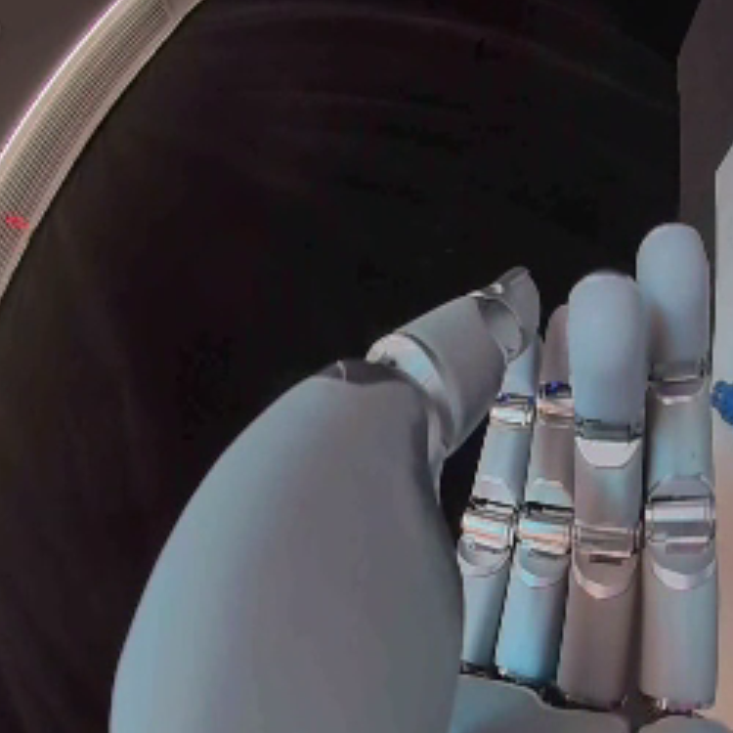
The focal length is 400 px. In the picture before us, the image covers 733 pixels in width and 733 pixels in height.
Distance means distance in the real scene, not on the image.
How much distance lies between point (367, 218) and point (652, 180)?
0.585 metres

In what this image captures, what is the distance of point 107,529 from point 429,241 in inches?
27.85

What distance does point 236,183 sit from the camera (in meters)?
0.797

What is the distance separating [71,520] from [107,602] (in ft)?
0.518

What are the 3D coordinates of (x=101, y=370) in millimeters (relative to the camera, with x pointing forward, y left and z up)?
(722, 542, 10)

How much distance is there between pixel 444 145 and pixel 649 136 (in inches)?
18.55

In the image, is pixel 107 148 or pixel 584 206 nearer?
pixel 584 206

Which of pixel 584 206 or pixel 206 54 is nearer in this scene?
pixel 584 206

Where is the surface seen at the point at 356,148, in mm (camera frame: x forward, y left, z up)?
(771, 27, 353)

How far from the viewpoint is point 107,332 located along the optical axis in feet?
2.452

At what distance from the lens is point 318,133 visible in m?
0.803

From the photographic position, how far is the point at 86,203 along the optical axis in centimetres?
90.0

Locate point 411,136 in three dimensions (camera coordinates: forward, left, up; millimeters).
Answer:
(761, -83, 374)

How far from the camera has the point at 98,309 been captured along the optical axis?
77.4 cm

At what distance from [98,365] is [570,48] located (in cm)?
122.1

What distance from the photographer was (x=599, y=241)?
629 mm

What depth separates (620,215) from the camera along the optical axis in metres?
0.642

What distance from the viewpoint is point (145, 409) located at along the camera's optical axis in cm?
67.3

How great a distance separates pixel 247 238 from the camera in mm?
741

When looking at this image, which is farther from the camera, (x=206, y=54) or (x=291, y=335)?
(x=206, y=54)

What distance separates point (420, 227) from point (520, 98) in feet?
1.216
